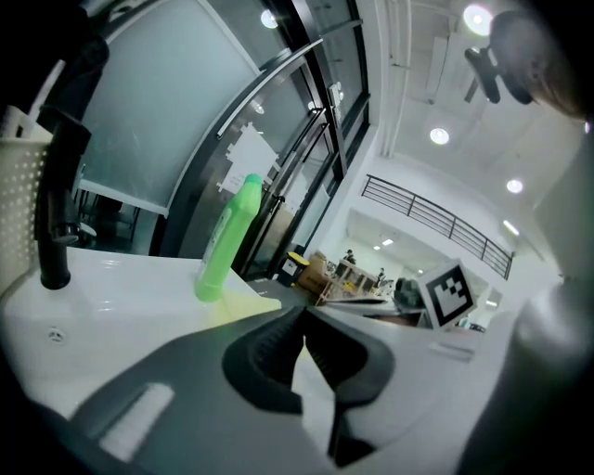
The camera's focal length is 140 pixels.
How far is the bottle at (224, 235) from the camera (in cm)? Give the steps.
Actual size ≈ 4.8 cm
Edge pixels: (213, 230), (241, 243)
Size in the image = √((241 - 213)² + (243 - 230)²) = 31 px
Distance = focal length · actual size / size in the image = 140 · 4.8 / 31 = 21.7 cm
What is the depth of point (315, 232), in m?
3.123
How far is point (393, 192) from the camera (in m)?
3.839
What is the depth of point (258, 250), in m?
1.693
